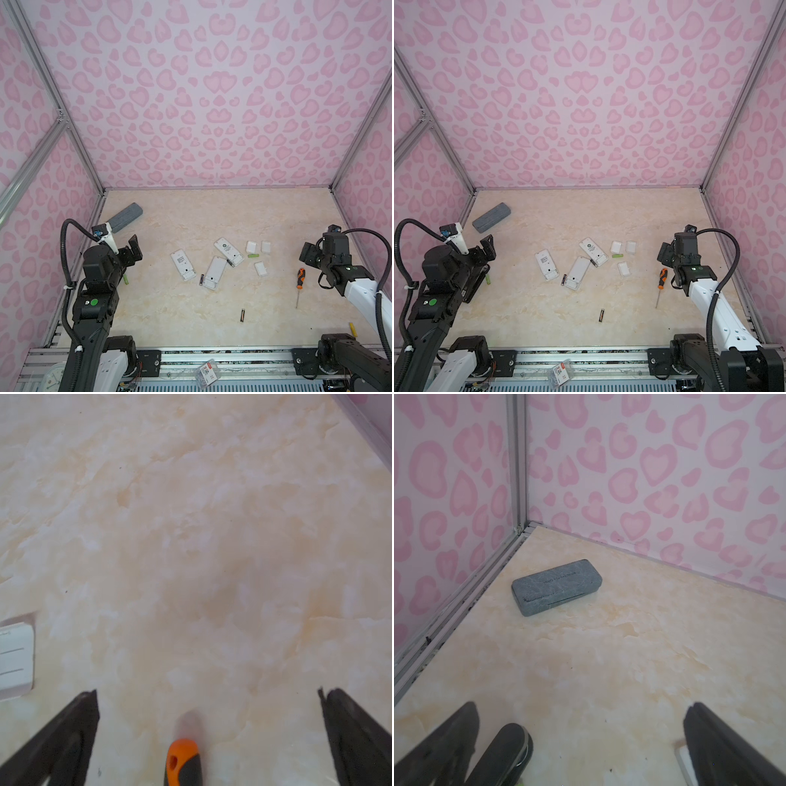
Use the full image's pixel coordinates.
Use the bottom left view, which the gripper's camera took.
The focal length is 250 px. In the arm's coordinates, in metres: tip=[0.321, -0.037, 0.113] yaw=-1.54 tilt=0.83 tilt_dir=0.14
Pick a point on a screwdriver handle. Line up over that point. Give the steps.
Screwdriver handle: at (183, 762)
Where the gripper would land: (222, 683)
Gap right in the picture ≈ -0.024 m
Gap up in the picture ≈ -0.041 m
Picture right, in the arm's axes = (cos(yaw), sin(yaw)) = (cos(-1.54), sin(-1.54)) = (0.031, -1.000)
Picture up, in the arm's axes = (-sin(yaw), cos(yaw)) = (1.000, 0.031)
Move = gap right × picture right + gap up × picture up = -0.024 × (0.031, -1.000) + (-0.041) × (1.000, 0.031) = (-0.042, 0.023) m
New position = tip + move = (0.321, -0.037) + (-0.042, 0.023) = (0.279, -0.014) m
Length of the move = √((-0.042)² + 0.023²) = 0.048 m
Lined up to begin with (within 0.02 m)? 0.048 ≥ 0.02, so no
